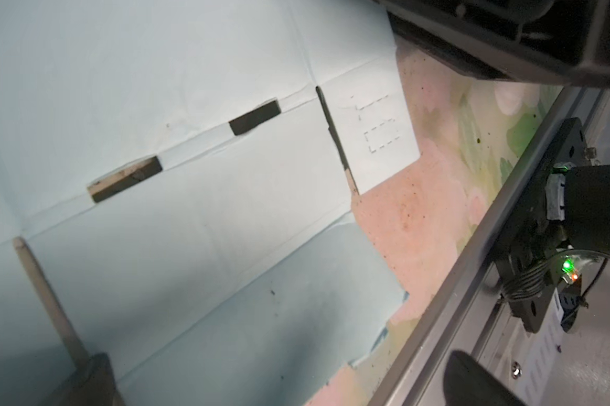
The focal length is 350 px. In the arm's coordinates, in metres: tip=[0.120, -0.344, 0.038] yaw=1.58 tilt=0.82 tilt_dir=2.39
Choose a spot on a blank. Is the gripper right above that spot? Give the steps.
Blank: pixel (57, 13)
Spot straight below the gripper: (218, 337)
Error right in the image ≈ -0.050 m
Error up in the image ≈ 0.089 m
Image right, in the arm's axes = (cos(yaw), sin(yaw)) = (cos(1.58), sin(1.58)) = (-0.009, 1.000)
Image up, in the arm's axes = (-sin(yaw), cos(yaw)) = (-1.000, -0.009)
Move = error right * image right + error up * image up = -0.050 * (-0.009, 1.000) + 0.089 * (-1.000, -0.009) = (-0.089, -0.051) m
New position = tip + move = (0.120, -0.344) + (-0.089, -0.051) = (0.031, -0.395) m
Length of the move = sqrt((-0.089)^2 + (-0.051)^2) = 0.103 m
Lined up (within 0.02 m)? 0.103 >= 0.02, so no
